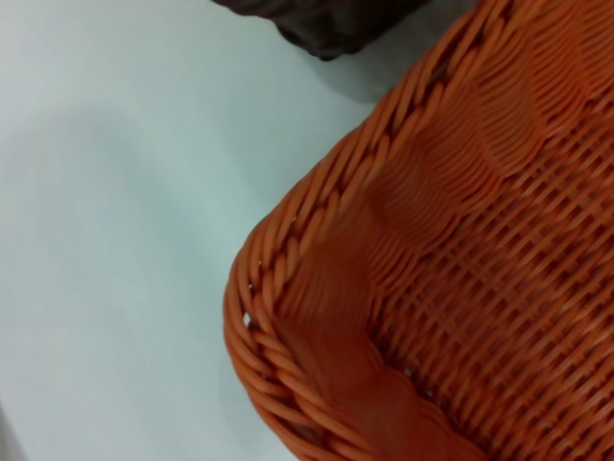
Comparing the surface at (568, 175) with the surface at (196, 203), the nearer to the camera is the surface at (568, 175).
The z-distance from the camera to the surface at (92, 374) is 266 millimeters.
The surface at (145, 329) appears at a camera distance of 263 millimeters.
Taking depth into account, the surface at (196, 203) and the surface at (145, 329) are 62 millimeters apart.
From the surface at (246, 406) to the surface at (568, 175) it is 162 millimeters.
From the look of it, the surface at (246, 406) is 255 millimeters from the camera.
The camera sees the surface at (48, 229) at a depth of 266 millimeters.
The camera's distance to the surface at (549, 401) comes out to 208 millimeters.
